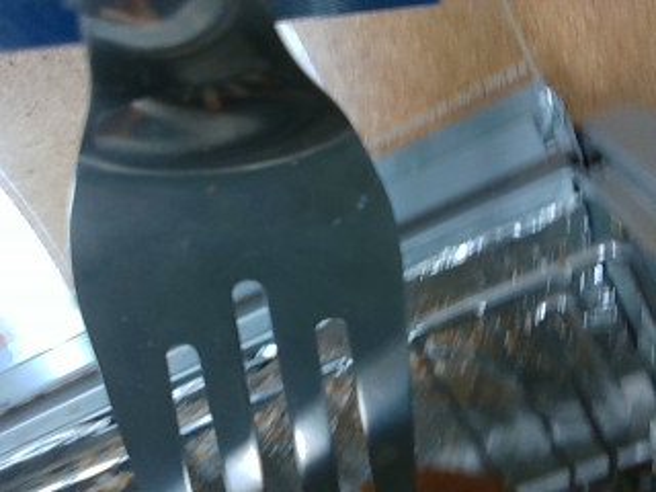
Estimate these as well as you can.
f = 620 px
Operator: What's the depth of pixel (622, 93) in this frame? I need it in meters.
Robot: Roughly 0.251 m.
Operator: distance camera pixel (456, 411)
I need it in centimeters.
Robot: About 23.8 cm from the camera.
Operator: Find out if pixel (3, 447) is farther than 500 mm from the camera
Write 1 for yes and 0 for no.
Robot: 0
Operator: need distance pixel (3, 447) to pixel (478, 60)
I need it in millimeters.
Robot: 236 mm
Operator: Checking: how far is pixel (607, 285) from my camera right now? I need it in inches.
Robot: Somewhere near 8.3 in.
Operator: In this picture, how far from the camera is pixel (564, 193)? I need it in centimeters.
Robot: 18.3 cm or so.
